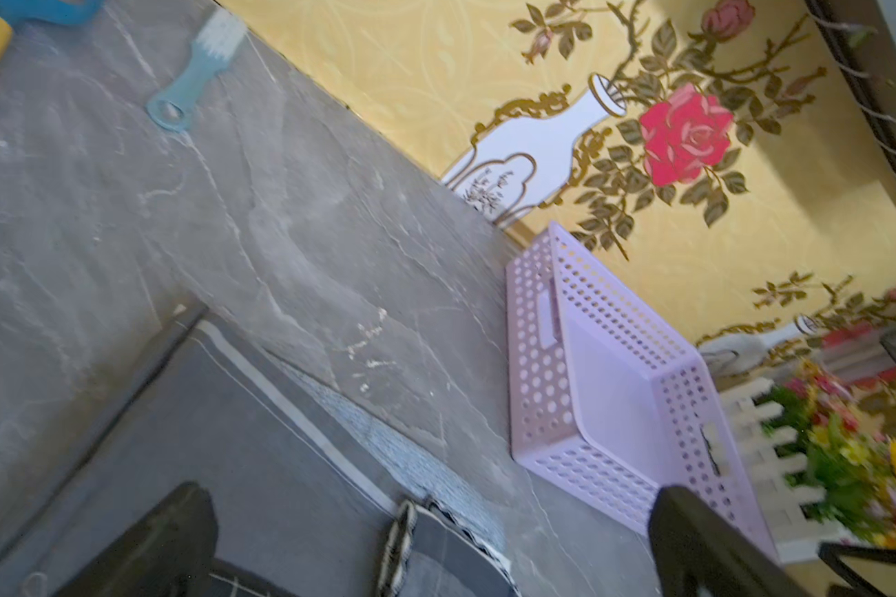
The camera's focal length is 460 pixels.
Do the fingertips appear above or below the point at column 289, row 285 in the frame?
Below.
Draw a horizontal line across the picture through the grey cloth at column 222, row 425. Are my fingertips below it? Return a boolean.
True.
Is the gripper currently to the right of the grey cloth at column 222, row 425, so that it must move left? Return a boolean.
True
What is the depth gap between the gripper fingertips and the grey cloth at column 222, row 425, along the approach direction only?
Around 12cm.
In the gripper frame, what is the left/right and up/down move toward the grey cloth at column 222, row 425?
Left by 11cm, down by 11cm.
